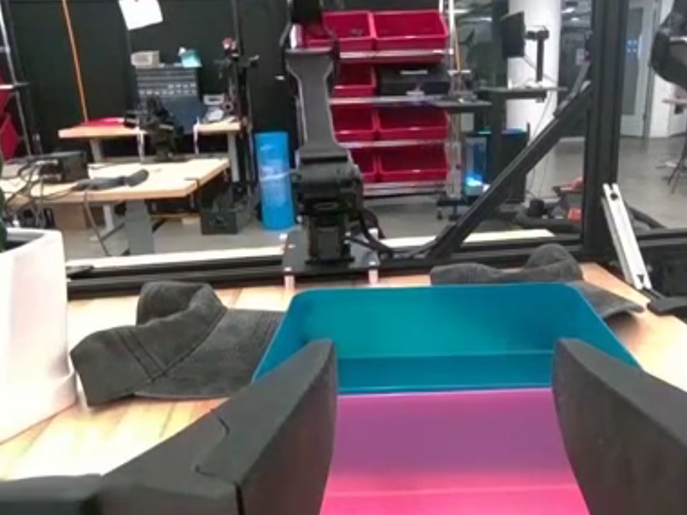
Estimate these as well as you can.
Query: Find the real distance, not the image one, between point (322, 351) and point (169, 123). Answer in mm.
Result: 3694 millimeters
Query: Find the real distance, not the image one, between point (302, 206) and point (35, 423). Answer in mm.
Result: 383 millimeters
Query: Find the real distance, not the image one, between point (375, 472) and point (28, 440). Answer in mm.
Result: 283 millimeters
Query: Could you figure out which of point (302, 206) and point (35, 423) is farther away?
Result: point (302, 206)
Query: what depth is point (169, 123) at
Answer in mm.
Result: 3560 millimeters
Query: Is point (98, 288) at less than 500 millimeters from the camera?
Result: no
